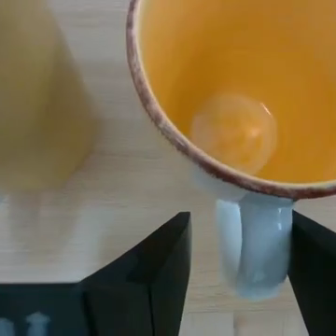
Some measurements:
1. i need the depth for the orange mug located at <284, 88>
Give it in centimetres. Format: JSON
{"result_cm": 11.5}
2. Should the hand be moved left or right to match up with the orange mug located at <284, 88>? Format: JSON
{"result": "right"}
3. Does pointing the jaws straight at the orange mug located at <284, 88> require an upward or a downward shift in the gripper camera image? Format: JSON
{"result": "up"}
